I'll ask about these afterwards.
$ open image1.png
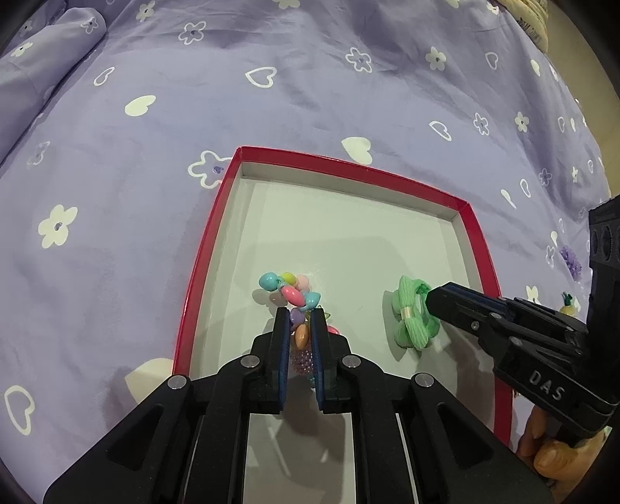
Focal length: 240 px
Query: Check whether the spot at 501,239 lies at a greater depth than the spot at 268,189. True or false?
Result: True.
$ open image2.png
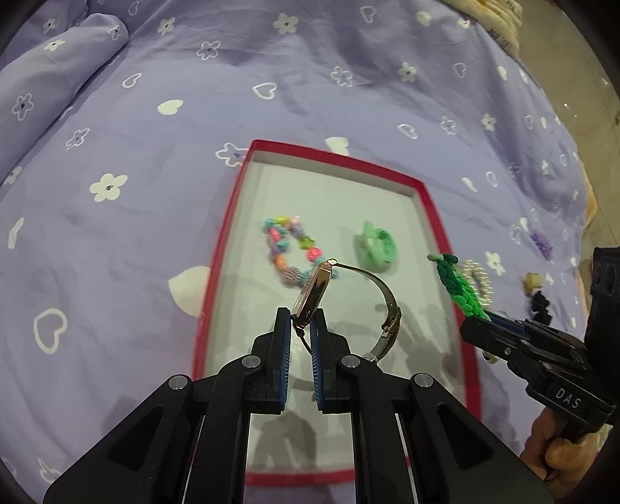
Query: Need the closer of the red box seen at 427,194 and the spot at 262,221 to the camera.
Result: The spot at 262,221.
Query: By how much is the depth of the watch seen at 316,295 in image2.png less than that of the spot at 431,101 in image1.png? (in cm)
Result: 14.9 centimetres.
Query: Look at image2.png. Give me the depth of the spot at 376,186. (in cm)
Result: 26.9 centimetres.
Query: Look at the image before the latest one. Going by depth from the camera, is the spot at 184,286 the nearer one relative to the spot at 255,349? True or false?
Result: False.
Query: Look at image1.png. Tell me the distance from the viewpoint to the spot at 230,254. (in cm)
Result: 14.2 centimetres.
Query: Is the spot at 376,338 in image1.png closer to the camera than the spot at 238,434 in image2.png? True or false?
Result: False.
